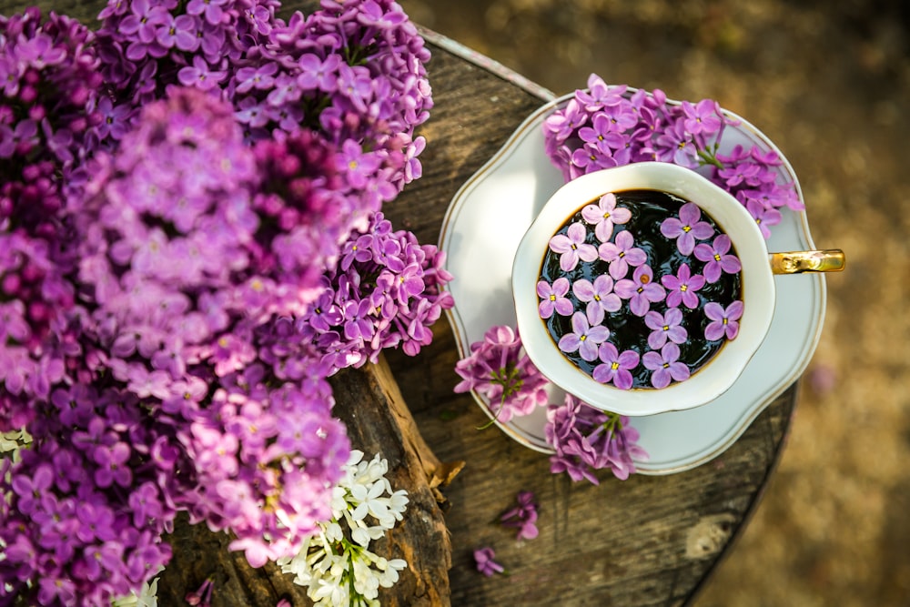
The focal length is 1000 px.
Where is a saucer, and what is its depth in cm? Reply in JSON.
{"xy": [491, 298], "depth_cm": 37.9}
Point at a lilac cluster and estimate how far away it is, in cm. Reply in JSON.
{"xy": [663, 139], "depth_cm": 35.7}
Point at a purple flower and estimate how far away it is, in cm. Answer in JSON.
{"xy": [591, 441], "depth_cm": 36.9}
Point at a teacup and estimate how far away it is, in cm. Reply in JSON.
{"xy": [720, 353], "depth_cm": 33.7}
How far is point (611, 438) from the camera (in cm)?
36.6
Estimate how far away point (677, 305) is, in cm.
34.4
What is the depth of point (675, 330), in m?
0.343
